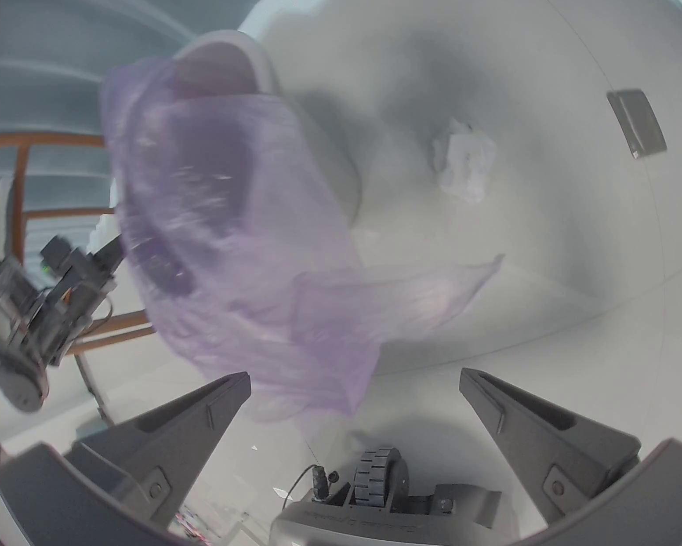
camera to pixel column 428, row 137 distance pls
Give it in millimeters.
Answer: 285 millimeters
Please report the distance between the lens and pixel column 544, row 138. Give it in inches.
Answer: 8.6 inches
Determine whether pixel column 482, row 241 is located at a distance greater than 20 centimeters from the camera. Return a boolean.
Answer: true
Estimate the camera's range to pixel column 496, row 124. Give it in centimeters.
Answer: 24.4 centimeters
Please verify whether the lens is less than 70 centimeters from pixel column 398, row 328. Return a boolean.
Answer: true
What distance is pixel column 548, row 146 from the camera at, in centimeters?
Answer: 22.0 centimeters
